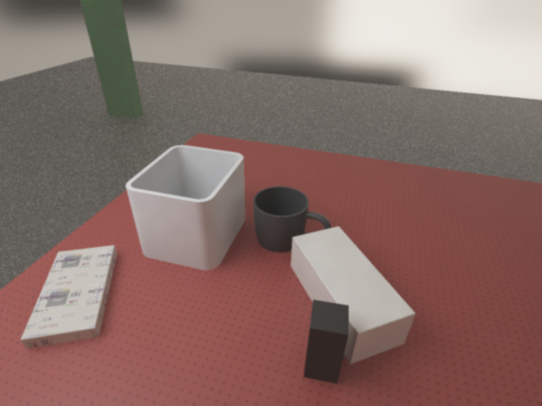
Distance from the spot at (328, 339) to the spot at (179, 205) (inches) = 9
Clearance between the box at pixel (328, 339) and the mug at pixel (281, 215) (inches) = 6
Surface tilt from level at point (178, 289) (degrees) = 0
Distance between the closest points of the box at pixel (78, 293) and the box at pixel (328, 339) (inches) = 9
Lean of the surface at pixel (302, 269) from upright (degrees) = 0
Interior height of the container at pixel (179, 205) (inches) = 4
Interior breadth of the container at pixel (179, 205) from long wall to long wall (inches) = 4
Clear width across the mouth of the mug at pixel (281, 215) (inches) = 3
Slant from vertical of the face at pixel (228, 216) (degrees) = 0
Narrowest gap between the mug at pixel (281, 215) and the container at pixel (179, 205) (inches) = 1
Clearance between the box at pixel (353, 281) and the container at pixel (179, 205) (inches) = 4
